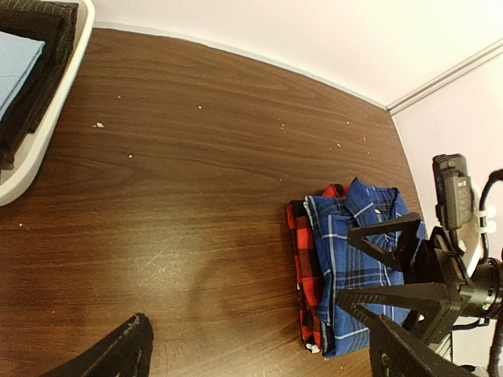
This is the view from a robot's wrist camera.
How far must you still advance to be level with the blue shirt @ (348, 267)? -> 0.193 metres from the fingertips.
What lateral correction lines the TCP up with the blue shirt @ (348, 267)? -> Just about 0.114 metres to the right.
